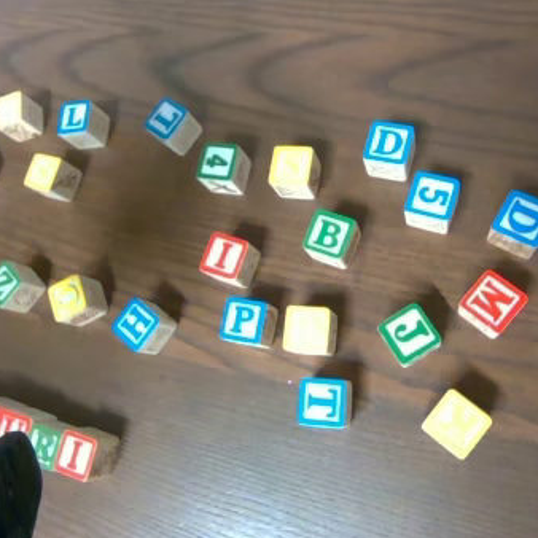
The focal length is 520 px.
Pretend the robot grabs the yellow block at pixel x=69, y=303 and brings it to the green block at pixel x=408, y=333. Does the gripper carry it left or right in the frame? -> Right.
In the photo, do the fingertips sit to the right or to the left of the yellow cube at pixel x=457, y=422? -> Left.
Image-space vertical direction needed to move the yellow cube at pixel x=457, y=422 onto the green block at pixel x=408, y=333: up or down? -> Up.
